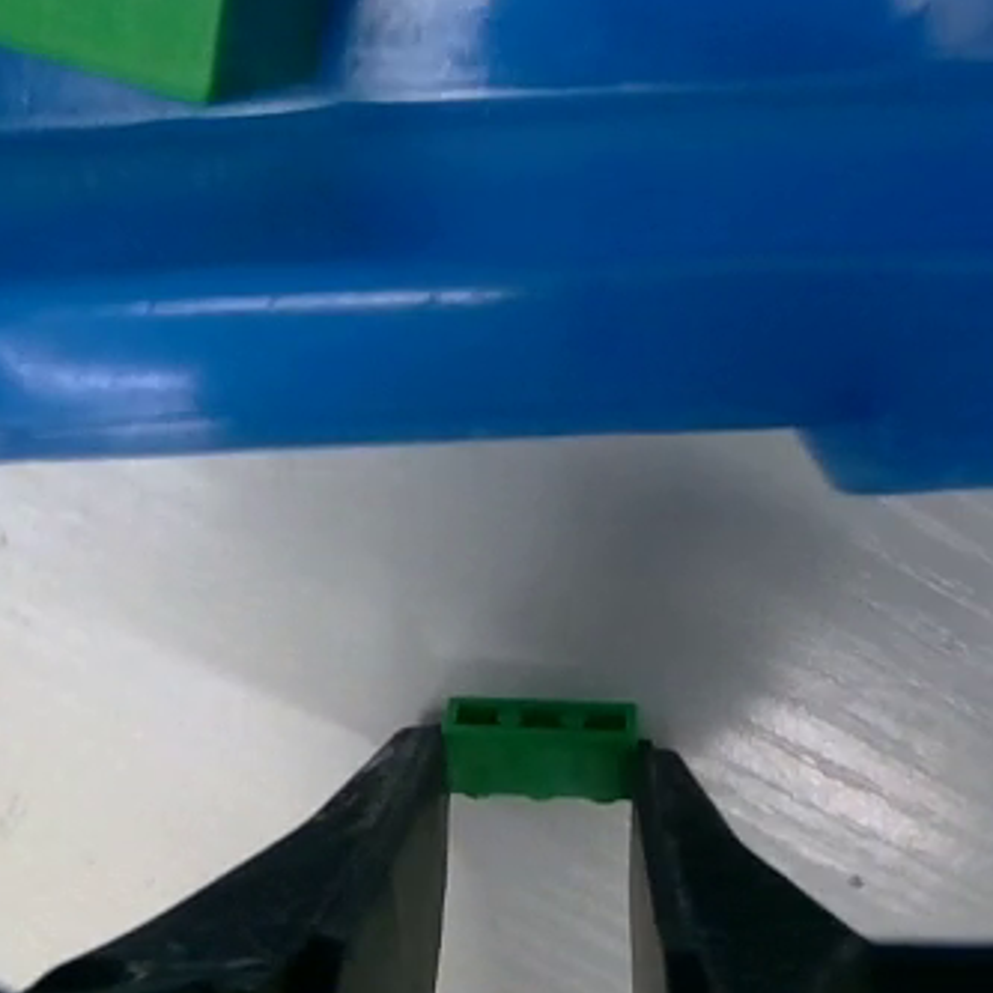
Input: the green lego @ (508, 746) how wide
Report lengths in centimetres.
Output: ~1.2 centimetres.
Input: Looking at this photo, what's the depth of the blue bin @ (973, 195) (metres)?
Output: ~0.080 metres.
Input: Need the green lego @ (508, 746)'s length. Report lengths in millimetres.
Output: ~24 millimetres.
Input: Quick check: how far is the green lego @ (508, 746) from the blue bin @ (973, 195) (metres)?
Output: ~0.087 metres.
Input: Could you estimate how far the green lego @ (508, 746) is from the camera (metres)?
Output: ~0.145 metres.
